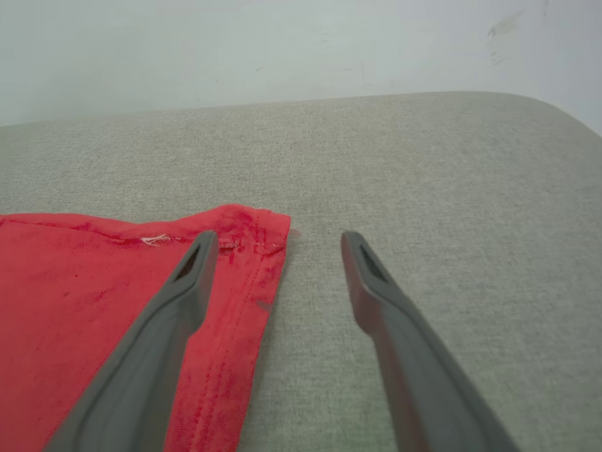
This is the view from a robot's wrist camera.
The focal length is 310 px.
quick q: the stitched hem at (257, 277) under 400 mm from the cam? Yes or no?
Yes.
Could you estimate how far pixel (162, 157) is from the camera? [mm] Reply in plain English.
About 252 mm from the camera.
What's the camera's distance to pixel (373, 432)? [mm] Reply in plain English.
Its depth is about 125 mm.
